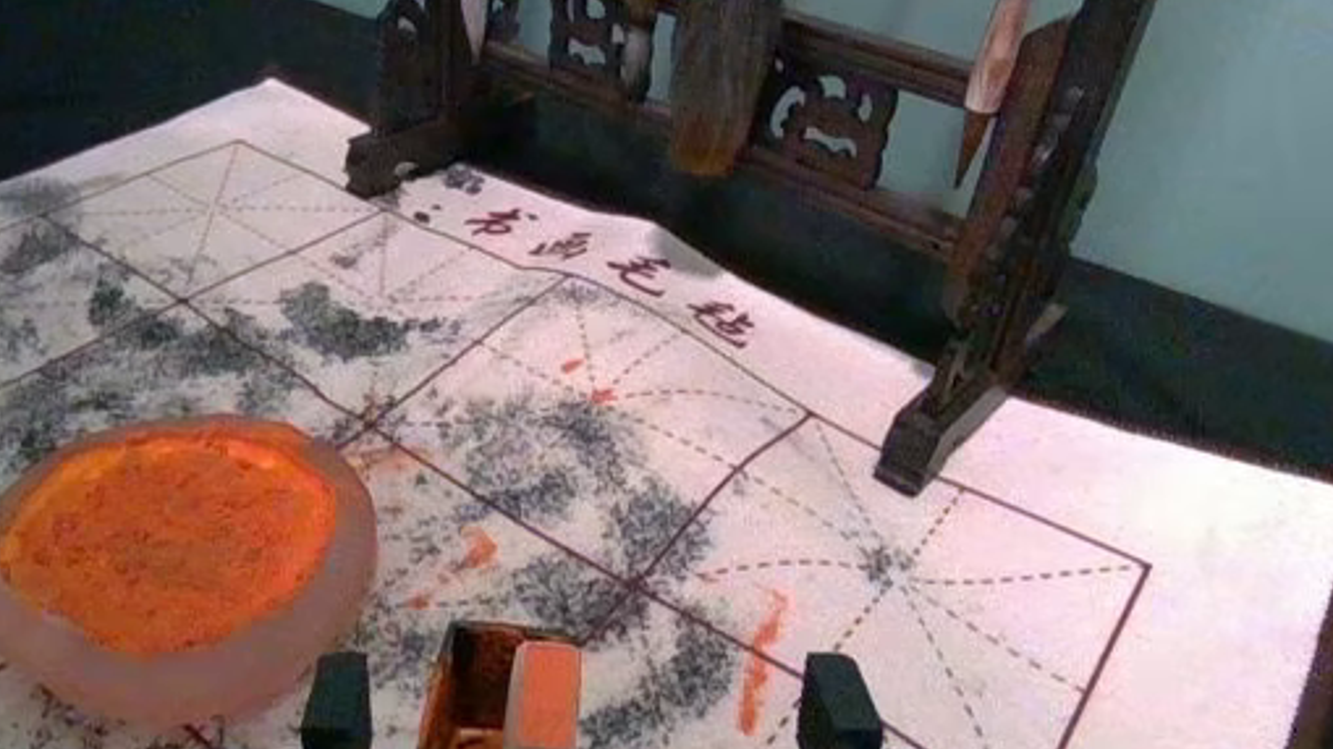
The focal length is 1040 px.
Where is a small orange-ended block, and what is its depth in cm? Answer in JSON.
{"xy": [540, 713], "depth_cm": 16.8}
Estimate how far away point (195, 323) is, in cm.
35.3
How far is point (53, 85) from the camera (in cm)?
51.7
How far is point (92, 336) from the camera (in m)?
0.346
